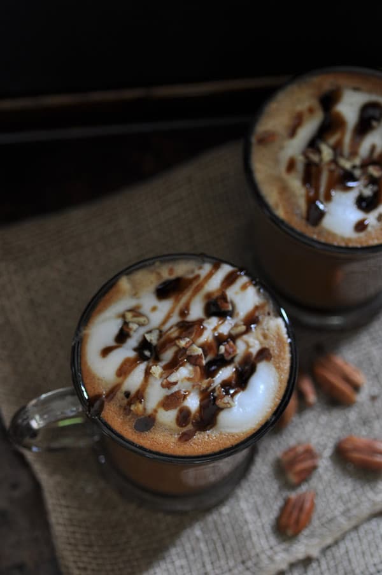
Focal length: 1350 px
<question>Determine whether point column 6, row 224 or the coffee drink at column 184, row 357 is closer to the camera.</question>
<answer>coffee drink at column 184, row 357</answer>
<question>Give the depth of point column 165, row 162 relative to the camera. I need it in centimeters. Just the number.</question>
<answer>62.9</answer>
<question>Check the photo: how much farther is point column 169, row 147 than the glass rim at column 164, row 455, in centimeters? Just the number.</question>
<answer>14.1</answer>
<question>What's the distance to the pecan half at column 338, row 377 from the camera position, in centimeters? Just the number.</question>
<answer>58.1</answer>
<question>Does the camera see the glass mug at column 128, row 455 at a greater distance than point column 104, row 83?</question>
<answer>No</answer>
